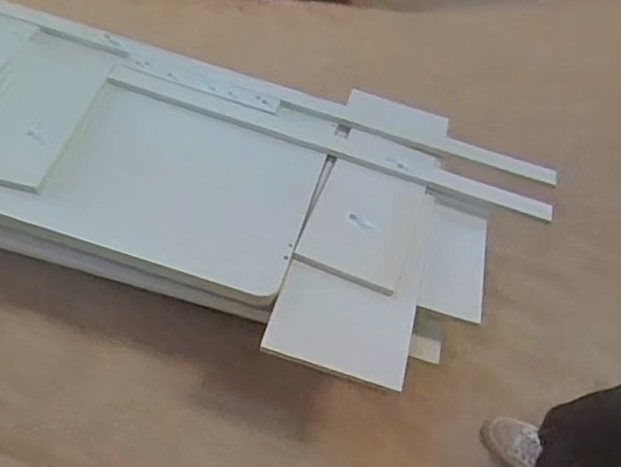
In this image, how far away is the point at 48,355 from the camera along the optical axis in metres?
1.283

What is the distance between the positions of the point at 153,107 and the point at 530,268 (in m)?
1.019

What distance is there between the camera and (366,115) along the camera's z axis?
4.669 ft

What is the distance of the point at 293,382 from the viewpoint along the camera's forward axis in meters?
1.307

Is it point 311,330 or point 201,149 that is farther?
point 201,149

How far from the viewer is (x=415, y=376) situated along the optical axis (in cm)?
137.4

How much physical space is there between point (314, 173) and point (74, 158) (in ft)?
1.777

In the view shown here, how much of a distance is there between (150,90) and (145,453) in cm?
80.7

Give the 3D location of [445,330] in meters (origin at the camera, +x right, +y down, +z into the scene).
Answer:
(0.325, 0.232, 1.434)

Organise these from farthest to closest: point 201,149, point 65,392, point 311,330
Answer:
point 201,149
point 65,392
point 311,330

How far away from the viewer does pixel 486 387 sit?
1390 millimetres

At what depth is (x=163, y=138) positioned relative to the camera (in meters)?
1.350

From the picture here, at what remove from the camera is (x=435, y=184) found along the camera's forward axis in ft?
4.353

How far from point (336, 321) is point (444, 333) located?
40.7cm

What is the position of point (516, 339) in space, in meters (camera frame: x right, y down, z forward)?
(0.510, 0.261, 1.478)

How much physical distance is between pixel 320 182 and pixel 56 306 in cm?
65.6

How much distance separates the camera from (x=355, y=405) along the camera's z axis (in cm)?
131.6

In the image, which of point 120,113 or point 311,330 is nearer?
point 311,330

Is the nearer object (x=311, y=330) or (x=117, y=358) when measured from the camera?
(x=311, y=330)

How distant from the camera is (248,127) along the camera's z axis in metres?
1.361

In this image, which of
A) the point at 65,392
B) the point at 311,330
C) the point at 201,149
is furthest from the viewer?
the point at 201,149

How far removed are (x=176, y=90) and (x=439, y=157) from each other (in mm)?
639

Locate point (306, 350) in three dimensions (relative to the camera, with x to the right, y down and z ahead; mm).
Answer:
(-7, 213, 1083)
